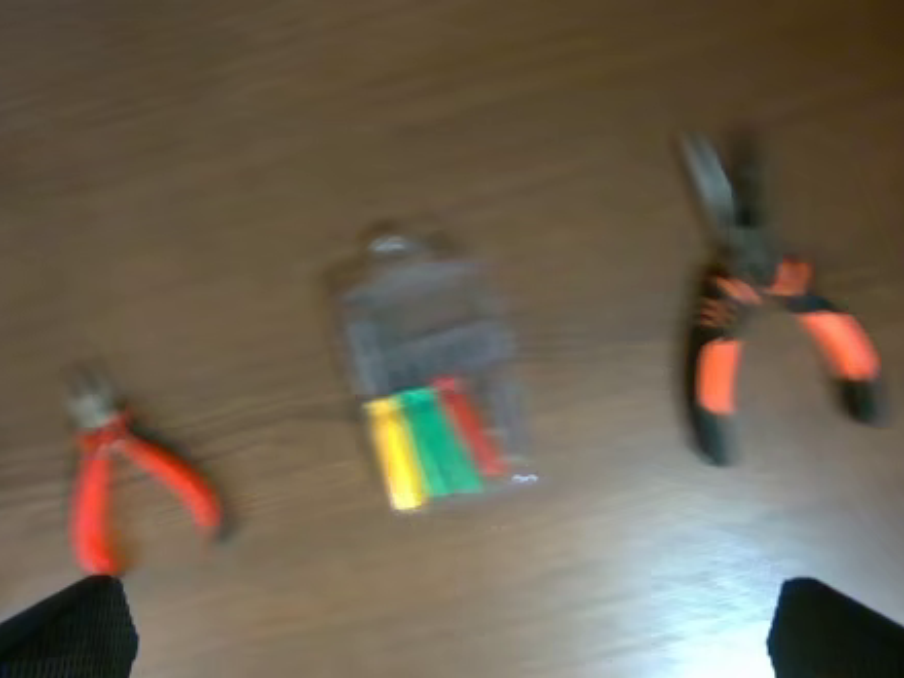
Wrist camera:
how much left or right till im lined up with the pliers at pixel (x=752, y=276)
The left/right gap between the gripper fingers and the pliers at pixel (x=752, y=276) measures 14.8 cm to the right.
Along the gripper's axis, how far is the pliers at pixel (x=752, y=276) ahead of the jaws?
The forward offset of the pliers at pixel (x=752, y=276) from the gripper's fingertips along the tool axis is 24.6 cm.
